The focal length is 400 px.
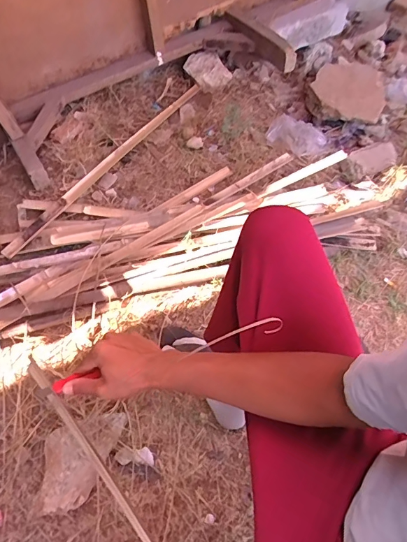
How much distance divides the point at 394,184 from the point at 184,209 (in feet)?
2.217

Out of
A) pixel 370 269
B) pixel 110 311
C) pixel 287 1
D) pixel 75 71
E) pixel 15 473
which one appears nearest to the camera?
pixel 15 473

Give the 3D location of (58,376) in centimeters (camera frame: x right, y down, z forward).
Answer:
(-29.1, 21.1, 79.4)

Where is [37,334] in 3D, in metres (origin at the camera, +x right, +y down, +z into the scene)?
(-0.377, 0.145, 0.901)

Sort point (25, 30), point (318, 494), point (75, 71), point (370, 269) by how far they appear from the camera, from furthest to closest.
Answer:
point (75, 71)
point (25, 30)
point (370, 269)
point (318, 494)

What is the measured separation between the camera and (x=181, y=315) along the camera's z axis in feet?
3.087

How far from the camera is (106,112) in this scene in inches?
51.24

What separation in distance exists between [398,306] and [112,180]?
2.772ft

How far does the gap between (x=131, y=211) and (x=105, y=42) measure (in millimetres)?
614

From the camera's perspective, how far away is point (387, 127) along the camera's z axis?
1.389 m

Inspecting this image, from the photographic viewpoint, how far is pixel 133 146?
4.040ft

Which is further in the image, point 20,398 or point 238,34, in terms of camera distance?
point 238,34

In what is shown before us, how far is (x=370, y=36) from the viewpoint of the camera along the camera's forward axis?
177.7 centimetres

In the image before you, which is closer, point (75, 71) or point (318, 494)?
point (318, 494)

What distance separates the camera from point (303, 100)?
1.428 meters

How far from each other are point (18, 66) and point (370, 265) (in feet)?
3.834

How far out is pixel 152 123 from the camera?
1.294 metres

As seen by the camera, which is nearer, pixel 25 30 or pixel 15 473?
pixel 15 473

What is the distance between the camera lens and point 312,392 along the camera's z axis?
43.8 cm

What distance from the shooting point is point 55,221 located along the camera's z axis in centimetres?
104.2

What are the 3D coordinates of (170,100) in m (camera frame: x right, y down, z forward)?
(-0.114, -0.595, 1.386)

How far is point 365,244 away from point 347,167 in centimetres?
31.8

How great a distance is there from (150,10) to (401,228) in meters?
1.000
